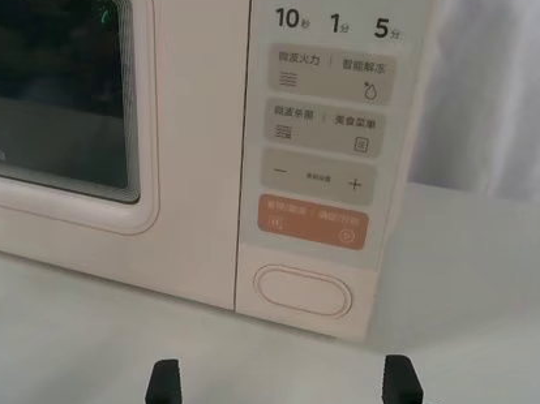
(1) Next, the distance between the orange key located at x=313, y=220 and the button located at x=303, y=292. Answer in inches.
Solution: 1.9 inches
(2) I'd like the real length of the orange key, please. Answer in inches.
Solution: 2.3 inches
